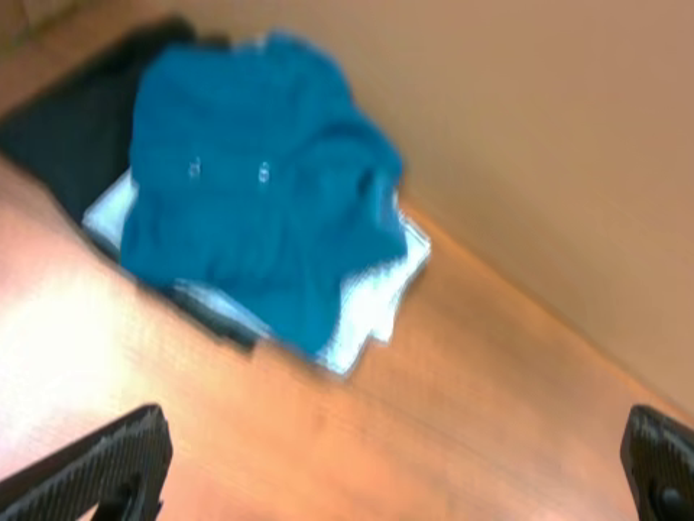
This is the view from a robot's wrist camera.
> i wonder if the blue cloth is wider than 40 centimetres
True or false?
False
